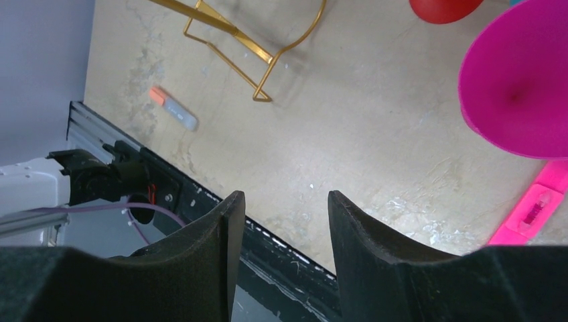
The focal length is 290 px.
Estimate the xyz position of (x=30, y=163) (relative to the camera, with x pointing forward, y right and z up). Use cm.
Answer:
(41.1, -37.0, 0.3)

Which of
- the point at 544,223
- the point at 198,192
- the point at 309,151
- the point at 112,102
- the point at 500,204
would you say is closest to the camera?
the point at 544,223

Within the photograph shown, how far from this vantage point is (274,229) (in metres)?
0.433

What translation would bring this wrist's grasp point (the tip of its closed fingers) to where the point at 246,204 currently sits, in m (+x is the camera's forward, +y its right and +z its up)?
(0.303, -0.065, -0.045)

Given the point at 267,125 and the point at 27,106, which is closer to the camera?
the point at 267,125

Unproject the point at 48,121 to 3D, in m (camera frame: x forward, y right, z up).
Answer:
(0.643, -0.539, 0.100)

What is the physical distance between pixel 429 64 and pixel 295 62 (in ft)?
0.535

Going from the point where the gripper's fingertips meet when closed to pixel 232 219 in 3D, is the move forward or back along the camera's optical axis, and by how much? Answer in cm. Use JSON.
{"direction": "back", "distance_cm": 3.8}

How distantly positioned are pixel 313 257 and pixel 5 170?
434 mm

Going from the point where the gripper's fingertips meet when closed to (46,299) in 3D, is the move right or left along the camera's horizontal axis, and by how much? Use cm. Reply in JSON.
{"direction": "left", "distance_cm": 2.5}

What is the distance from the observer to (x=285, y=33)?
38.7 centimetres

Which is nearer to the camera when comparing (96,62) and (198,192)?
(198,192)

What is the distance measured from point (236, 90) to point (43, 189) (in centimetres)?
30.1

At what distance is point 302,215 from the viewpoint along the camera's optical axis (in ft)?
1.336

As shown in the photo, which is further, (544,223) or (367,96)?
(367,96)

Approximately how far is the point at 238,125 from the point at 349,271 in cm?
37.4

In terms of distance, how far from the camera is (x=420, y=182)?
32.7 cm

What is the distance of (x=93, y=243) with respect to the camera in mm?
686

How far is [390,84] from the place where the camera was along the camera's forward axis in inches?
13.02

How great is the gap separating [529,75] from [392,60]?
0.462 ft

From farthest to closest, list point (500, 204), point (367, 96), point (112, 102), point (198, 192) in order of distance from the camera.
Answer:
1. point (112, 102)
2. point (198, 192)
3. point (367, 96)
4. point (500, 204)

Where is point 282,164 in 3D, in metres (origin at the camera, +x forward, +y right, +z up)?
(0.413, -0.010, 0.001)

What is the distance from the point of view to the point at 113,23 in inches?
22.18

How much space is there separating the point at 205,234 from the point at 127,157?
22.34 inches

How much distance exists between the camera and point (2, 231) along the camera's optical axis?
0.644 m

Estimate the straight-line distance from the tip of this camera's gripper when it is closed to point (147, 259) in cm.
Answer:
9.1

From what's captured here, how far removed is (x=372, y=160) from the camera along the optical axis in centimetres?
35.1
